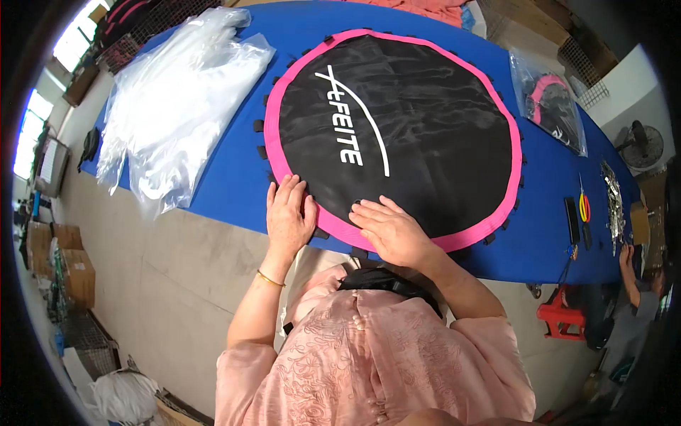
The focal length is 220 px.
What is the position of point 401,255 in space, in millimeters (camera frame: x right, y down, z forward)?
(91, 76, 365)

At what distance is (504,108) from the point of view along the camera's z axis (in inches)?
20.02

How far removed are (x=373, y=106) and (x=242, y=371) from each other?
2.002ft

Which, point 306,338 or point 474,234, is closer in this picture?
point 306,338

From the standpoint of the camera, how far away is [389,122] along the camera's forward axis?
1.596ft

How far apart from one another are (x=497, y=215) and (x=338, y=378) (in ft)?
1.62

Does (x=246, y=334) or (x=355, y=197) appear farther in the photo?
(x=355, y=197)

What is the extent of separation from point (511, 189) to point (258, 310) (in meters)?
0.66

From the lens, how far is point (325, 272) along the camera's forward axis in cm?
55.4

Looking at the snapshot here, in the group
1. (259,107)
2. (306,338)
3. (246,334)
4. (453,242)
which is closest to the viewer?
(306,338)

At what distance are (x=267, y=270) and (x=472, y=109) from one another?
0.65 m

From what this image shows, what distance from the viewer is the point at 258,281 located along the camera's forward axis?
0.38 metres

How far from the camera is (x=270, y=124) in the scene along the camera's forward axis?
0.48 metres

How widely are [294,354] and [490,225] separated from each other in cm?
48.0

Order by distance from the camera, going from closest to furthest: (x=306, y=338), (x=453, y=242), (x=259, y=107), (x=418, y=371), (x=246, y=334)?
(x=418, y=371), (x=306, y=338), (x=246, y=334), (x=453, y=242), (x=259, y=107)

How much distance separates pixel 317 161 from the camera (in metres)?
0.47

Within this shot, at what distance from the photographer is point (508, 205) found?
459 millimetres

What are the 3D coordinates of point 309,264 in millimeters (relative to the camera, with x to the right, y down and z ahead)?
(-102, 137, 554)

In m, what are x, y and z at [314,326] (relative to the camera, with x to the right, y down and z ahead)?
(-0.044, 0.147, 0.250)

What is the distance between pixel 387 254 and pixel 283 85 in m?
0.50

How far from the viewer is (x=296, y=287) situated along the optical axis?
1.831 ft

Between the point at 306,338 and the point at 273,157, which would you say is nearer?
the point at 306,338

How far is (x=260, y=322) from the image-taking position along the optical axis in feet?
1.14
